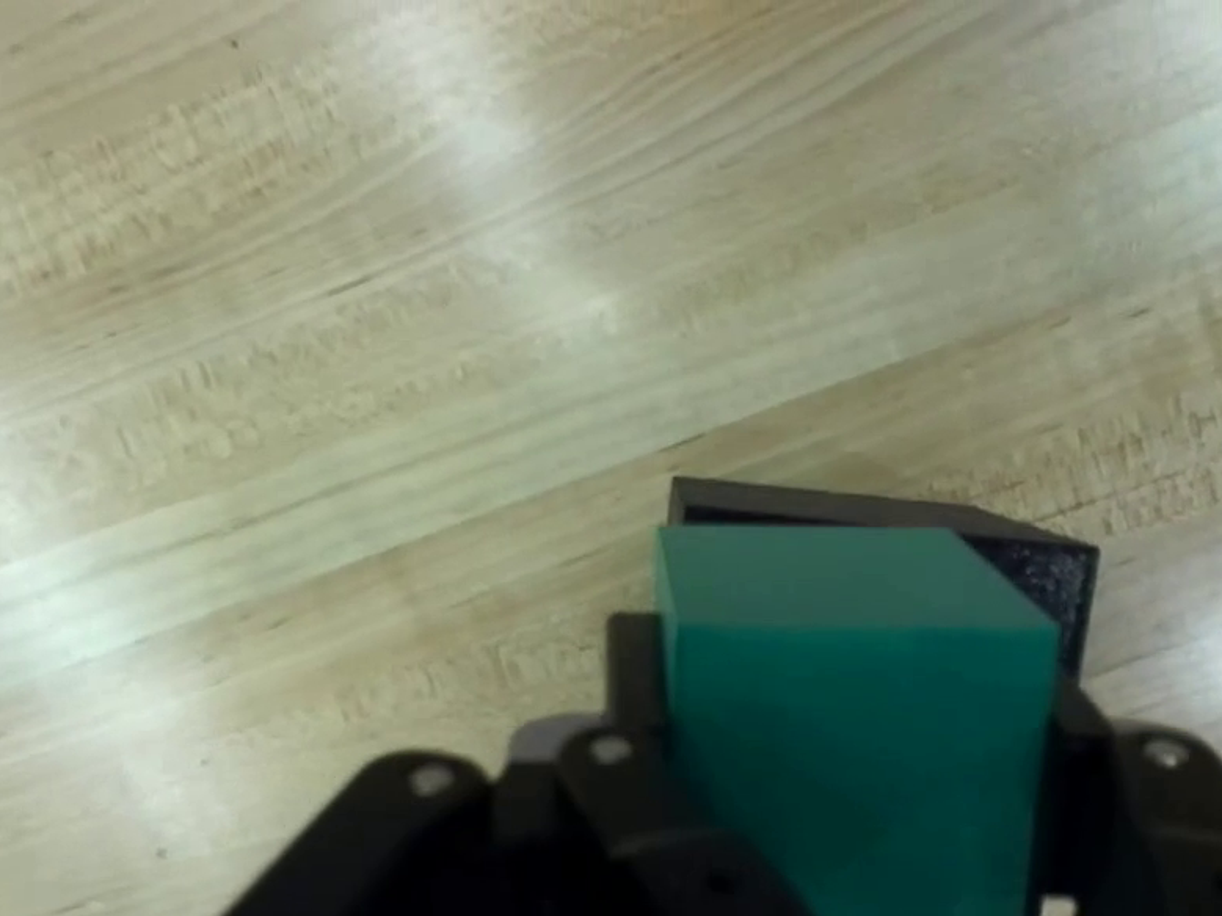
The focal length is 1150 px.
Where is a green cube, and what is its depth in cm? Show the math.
Position in the image: (863, 785)
Edges: (675, 738), (1046, 743)
Size in the image = sqrt((1046 - 675)^2 + (743 - 738)^2) = 371 px
Real size: about 4.4 cm
Distance = focal length * real size / size in the image = 1150 * 4.4 / 371 = 13.6 cm
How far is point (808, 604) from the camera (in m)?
0.143
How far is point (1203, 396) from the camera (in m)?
0.242
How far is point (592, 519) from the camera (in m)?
0.253
